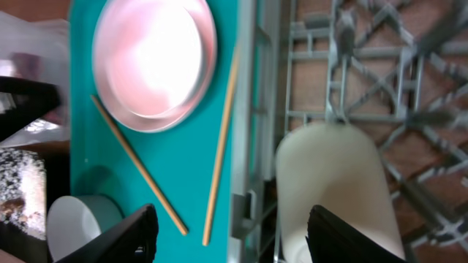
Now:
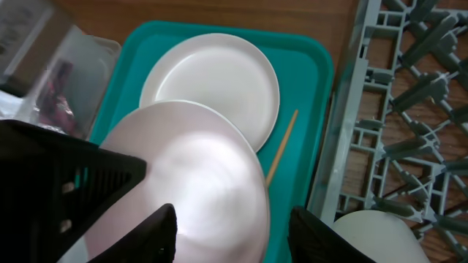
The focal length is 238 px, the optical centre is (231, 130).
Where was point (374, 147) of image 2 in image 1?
[328, 49]
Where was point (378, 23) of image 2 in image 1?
out of view
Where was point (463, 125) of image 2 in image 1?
out of view
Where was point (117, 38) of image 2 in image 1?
[67, 15]
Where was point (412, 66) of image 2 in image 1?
out of view
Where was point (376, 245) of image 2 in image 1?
[307, 159]
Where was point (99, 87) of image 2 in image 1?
[65, 70]
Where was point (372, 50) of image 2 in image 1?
out of view
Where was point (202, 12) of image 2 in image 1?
out of view
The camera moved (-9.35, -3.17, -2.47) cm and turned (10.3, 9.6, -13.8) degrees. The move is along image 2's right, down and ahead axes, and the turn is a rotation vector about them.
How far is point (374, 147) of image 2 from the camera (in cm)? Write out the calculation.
In image 1: (328, 49)
Lens distortion: small
Corrected for the turn = (328, 49) rotated by (-10.3, -9.6, 13.8) degrees = (292, 116)
Shift in x = 292 - 374 = -82 px
Pixels from centre = 292 - 231 = 61 px
Depth = (focal length * move right - pixels from centre * move ahead) / shift = (238 * (-9.35) - 61 * (-2.47)) / (-82) = (-2225.3 - (-150.67)) / (-82) = -2074.63 / (-82) = 25.3 cm
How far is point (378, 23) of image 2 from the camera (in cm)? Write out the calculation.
In image 1: out of view, so can't triangulate
Estimated depth: about 27.7 cm
